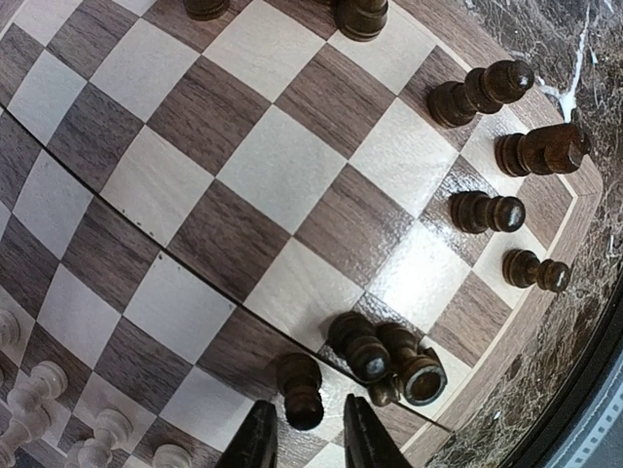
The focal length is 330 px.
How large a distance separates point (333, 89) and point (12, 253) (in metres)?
0.135

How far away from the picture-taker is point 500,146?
109 mm

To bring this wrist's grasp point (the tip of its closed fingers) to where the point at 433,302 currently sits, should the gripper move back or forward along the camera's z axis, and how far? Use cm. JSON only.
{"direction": "forward", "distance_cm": 2.1}

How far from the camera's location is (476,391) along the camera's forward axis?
120mm

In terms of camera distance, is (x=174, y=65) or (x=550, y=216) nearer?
(x=174, y=65)

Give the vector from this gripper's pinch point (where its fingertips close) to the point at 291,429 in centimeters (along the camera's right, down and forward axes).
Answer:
(-0.7, 2.0, 2.0)

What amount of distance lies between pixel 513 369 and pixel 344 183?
145 mm

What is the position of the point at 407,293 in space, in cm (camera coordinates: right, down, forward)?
(3.6, 2.0, 11.2)

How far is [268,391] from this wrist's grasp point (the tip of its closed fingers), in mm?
23

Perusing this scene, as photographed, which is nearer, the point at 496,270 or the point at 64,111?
the point at 64,111

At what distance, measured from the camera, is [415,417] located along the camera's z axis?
11.8cm

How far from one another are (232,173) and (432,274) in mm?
76

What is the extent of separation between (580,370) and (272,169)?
0.772ft

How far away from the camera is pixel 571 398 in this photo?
16.1 centimetres

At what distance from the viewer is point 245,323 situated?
10.7 centimetres

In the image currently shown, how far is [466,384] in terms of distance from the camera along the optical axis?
0.119m

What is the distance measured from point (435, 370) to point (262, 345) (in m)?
0.056

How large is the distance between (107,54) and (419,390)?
0.489 feet

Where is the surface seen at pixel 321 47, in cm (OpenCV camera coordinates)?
(0.6, -6.3, 10.1)

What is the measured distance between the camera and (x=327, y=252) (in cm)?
10.7

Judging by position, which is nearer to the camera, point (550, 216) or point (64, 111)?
point (64, 111)

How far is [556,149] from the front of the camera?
0.266 ft

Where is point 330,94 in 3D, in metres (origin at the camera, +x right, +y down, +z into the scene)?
(0.009, -0.046, 0.103)

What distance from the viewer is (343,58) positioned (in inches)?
4.02

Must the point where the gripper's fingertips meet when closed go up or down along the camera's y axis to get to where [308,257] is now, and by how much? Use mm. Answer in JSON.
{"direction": "up", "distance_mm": 47}
